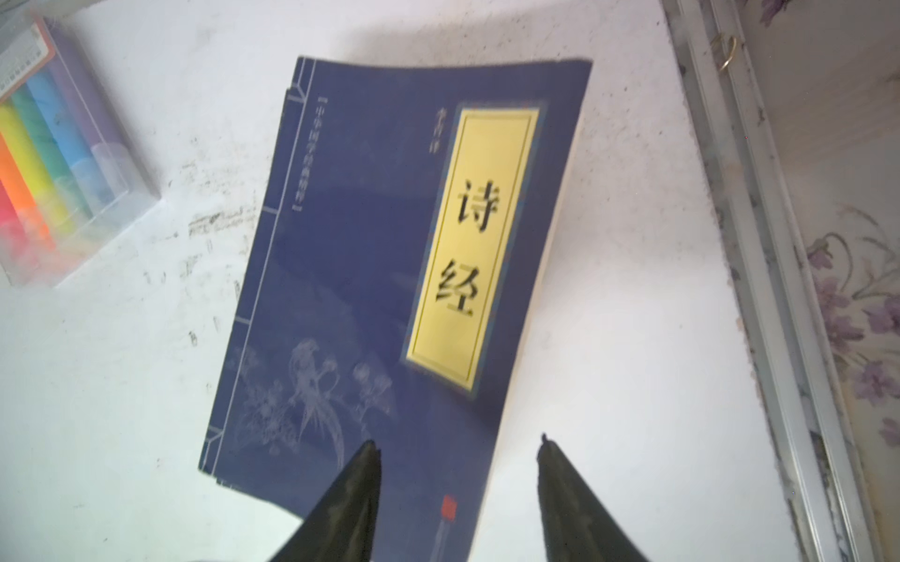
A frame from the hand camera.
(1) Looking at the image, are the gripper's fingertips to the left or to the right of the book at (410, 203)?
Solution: right
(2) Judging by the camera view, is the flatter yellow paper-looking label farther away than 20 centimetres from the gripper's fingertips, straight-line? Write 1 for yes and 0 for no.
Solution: 0
